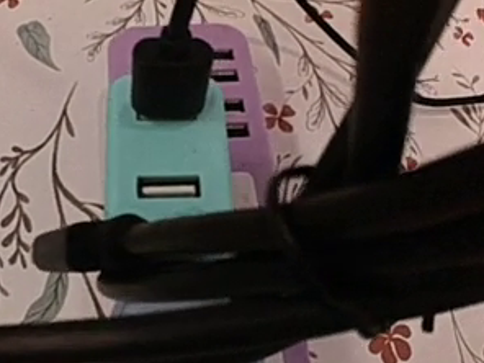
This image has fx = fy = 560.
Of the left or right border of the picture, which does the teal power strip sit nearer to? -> left
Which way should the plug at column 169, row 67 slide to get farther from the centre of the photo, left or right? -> left
